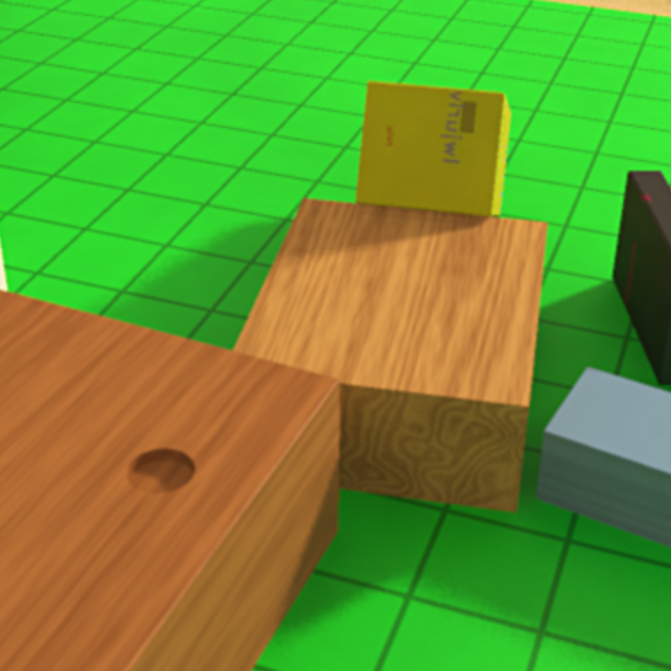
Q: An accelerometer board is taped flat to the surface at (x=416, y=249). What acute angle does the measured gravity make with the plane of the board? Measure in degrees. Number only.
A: 90
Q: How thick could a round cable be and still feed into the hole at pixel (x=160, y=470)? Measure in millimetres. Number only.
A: 14
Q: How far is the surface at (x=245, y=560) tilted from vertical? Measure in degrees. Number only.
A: 0
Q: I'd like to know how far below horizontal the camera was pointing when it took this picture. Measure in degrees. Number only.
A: 34
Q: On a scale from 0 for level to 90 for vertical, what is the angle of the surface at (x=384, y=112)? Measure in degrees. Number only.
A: 62
